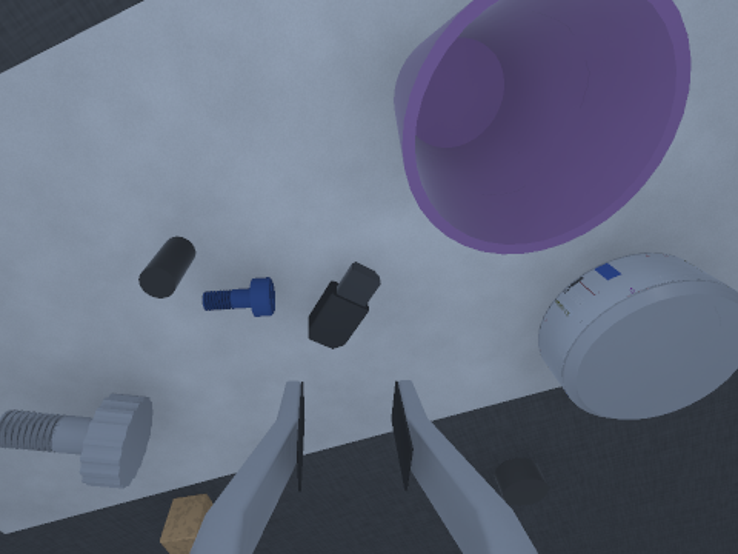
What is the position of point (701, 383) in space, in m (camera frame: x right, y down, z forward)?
(0.161, 0.052, 0.212)

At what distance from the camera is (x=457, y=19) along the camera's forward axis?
85 millimetres

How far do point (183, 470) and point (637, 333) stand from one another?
0.921 feet

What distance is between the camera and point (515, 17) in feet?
0.391

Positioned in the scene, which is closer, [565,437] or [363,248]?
[363,248]

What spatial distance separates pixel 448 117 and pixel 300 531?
12.63 inches

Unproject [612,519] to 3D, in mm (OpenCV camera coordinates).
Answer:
(192, 193, 340)

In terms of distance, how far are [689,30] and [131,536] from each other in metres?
0.455

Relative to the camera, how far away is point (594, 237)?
206mm

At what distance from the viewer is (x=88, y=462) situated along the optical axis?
18.9 cm

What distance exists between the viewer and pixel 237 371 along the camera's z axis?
0.227 meters

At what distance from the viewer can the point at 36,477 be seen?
0.846 feet

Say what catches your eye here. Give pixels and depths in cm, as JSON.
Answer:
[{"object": "cup", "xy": [540, 116], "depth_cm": 14.3}, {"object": "box", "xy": [185, 522], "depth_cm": 26.6}, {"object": "can", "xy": [644, 336], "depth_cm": 19.3}, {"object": "cap", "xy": [166, 268], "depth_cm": 15.8}, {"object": "plug", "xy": [343, 307], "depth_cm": 19.3}, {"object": "bolt", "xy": [245, 297], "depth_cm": 18.7}]

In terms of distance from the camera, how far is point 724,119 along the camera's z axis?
0.600 feet

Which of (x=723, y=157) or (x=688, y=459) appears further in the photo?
(x=688, y=459)

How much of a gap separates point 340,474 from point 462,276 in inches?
6.85

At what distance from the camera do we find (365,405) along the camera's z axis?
9.84 inches
